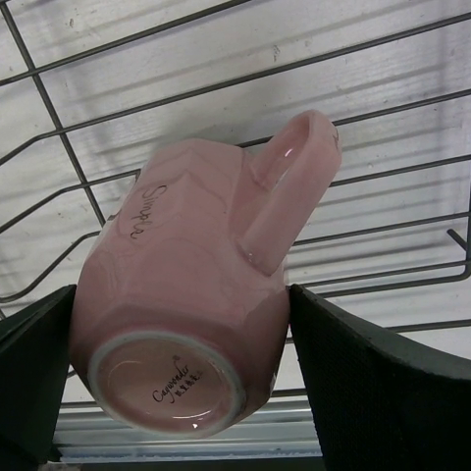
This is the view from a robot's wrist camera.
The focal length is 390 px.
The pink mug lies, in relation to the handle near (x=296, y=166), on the left side of it in the image.
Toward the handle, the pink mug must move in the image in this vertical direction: up.
